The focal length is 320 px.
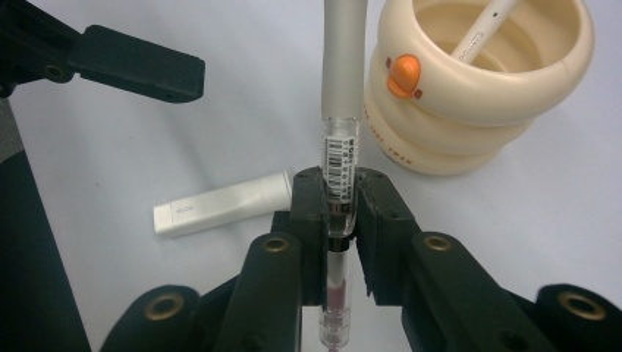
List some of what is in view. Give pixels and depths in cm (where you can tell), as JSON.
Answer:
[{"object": "clear-barrelled pen", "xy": [341, 110]}, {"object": "white stick", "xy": [220, 206], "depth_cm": 19.9}]

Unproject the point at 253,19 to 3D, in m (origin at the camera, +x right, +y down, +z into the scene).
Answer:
(-0.051, -0.138, 0.282)

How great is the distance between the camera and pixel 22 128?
24.8 centimetres

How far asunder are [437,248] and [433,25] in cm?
17.4

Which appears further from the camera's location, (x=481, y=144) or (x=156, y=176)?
(x=156, y=176)

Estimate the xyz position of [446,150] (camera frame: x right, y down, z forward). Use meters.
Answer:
(0.077, -0.014, 0.180)

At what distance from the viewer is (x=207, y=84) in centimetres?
25.8

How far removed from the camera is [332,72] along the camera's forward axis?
7.4 cm

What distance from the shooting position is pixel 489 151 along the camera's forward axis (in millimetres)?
185

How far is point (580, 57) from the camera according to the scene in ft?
0.46

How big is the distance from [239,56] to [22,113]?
17.8cm

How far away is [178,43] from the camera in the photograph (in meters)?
0.28

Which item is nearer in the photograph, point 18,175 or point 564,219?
point 564,219

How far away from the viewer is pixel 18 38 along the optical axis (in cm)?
10.1

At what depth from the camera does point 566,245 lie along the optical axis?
205 mm

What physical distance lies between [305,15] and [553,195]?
0.24 metres

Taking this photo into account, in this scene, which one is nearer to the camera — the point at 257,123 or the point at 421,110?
the point at 421,110

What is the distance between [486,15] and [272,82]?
15.3 cm
